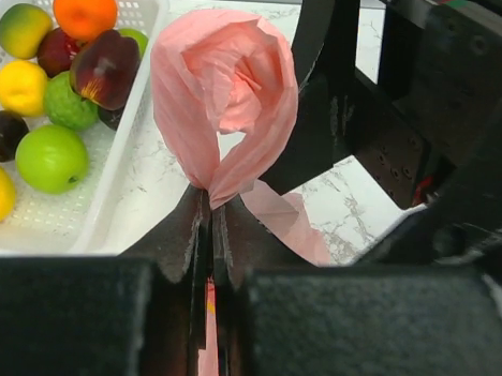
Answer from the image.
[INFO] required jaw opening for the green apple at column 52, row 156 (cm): 7.8
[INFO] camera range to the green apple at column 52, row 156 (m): 0.465
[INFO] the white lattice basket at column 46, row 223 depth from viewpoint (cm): 50.9
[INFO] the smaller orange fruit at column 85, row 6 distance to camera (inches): 19.3
